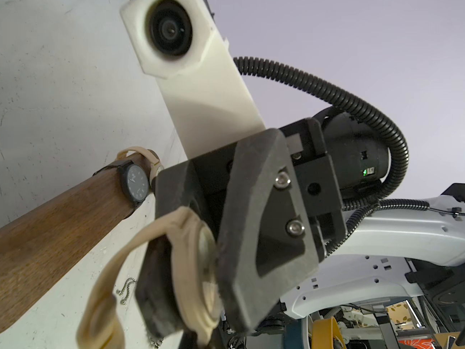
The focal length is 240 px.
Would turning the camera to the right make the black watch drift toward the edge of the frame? Yes.
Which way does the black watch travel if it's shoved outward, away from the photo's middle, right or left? Left.
